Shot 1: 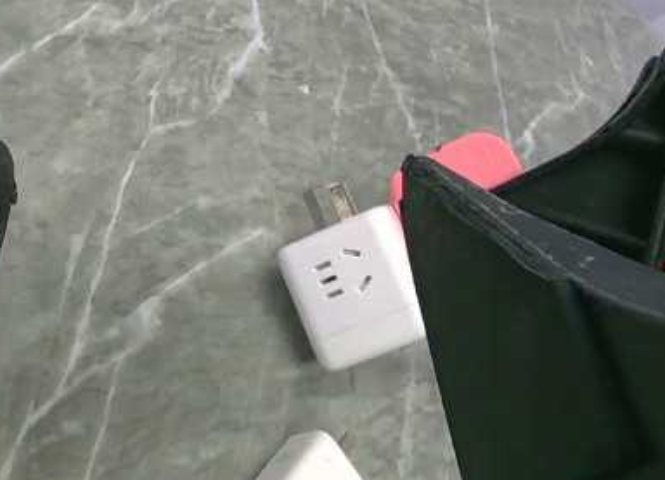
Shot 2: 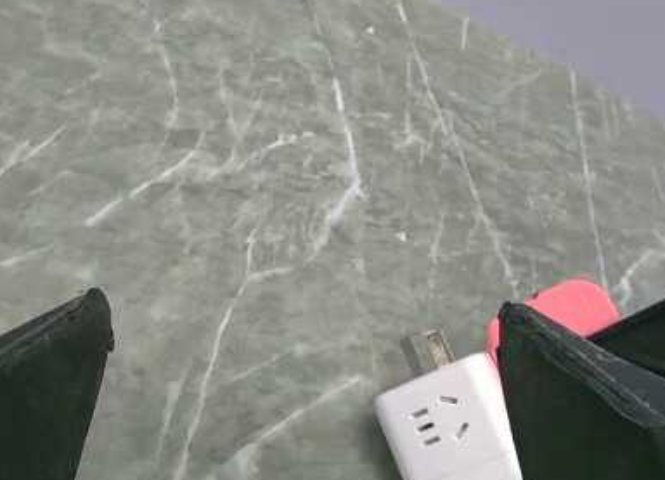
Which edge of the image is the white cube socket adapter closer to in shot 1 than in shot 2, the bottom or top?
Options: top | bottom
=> top
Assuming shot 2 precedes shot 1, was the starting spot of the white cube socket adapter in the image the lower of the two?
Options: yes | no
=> yes
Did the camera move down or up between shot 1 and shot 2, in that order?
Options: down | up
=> up
